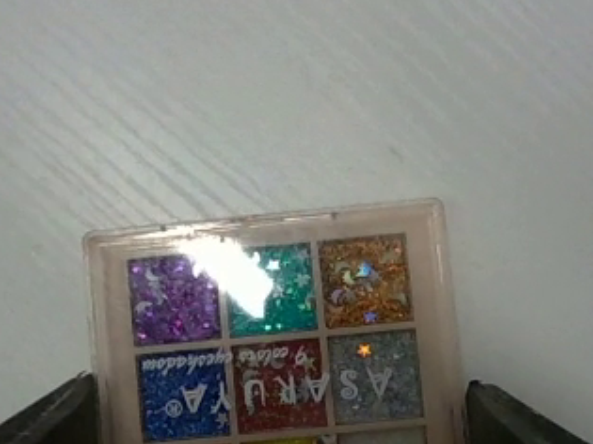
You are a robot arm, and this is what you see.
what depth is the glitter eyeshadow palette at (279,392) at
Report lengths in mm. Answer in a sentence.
Along the camera's viewing axis, the glitter eyeshadow palette at (279,392) is 143 mm out.
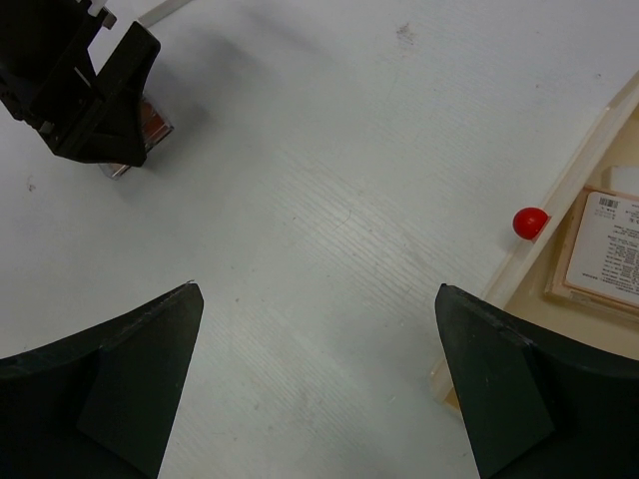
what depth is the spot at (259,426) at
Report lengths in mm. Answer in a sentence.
Along the camera's viewing axis, the spot at (259,426) is 271 mm out.
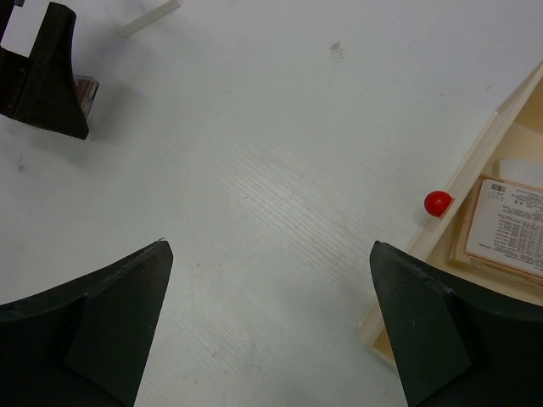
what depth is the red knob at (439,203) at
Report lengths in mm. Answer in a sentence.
Along the camera's viewing axis, the red knob at (439,203) is 237 mm out.
